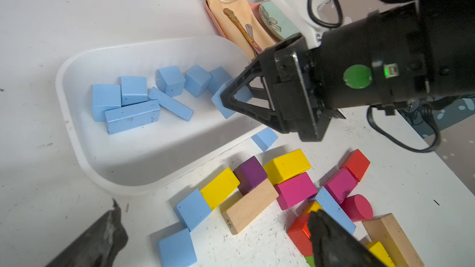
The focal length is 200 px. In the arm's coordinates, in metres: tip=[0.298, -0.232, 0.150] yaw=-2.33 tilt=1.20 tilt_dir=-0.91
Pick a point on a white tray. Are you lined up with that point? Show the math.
White tray: at (132, 160)
Spot straight below the gripper: (167, 251)
Offset right in the image ≈ -0.050 m
Offset up in the image ≈ 0.081 m
Image right, in the arm's axes = (cos(yaw), sin(yaw)) = (cos(-2.33), sin(-2.33)) = (-0.688, -0.725)
Image up, in the arm's axes = (-sin(yaw), cos(yaw)) = (0.725, -0.688)
Move = offset right × image right + offset up × image up = -0.050 × (-0.688, -0.725) + 0.081 × (0.725, -0.688) = (0.093, -0.019) m
Goal = tip + move = (0.298, -0.232) + (0.093, -0.019) = (0.391, -0.251) m
Length of the move = √(0.093² + (-0.019)²) = 0.095 m
Lined up (within 0.02 m)? 0.095 ≥ 0.02, so no
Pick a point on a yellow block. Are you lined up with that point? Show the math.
Yellow block: at (218, 190)
Spot straight below the gripper: (167, 251)
Offset right in the image ≈ 0.052 m
Offset up in the image ≈ 0.057 m
Image right, in the arm's axes = (cos(yaw), sin(yaw)) = (cos(-2.33), sin(-2.33)) = (-0.688, -0.725)
Image up, in the arm's axes = (-sin(yaw), cos(yaw)) = (0.725, -0.688)
Move = offset right × image right + offset up × image up = 0.052 × (-0.688, -0.725) + 0.057 × (0.725, -0.688) = (0.006, -0.077) m
Goal = tip + move = (0.298, -0.232) + (0.006, -0.077) = (0.304, -0.309) m
Length of the move = √(0.006² + (-0.077)²) = 0.077 m
Lined up (within 0.02 m)? 0.077 ≥ 0.02, so no
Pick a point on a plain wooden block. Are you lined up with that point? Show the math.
Plain wooden block: at (241, 214)
Spot straight below the gripper: (167, 251)
Offset right in the image ≈ 0.079 m
Offset up in the image ≈ 0.035 m
Image right, in the arm's axes = (cos(yaw), sin(yaw)) = (cos(-2.33), sin(-2.33)) = (-0.688, -0.725)
Image up, in the arm's axes = (-sin(yaw), cos(yaw)) = (0.725, -0.688)
Move = offset right × image right + offset up × image up = 0.079 × (-0.688, -0.725) + 0.035 × (0.725, -0.688) = (-0.029, -0.081) m
Goal = tip + move = (0.298, -0.232) + (-0.029, -0.081) = (0.269, -0.313) m
Length of the move = √((-0.029)² + (-0.081)²) = 0.086 m
Lined up (within 0.02 m)? 0.086 ≥ 0.02, so no
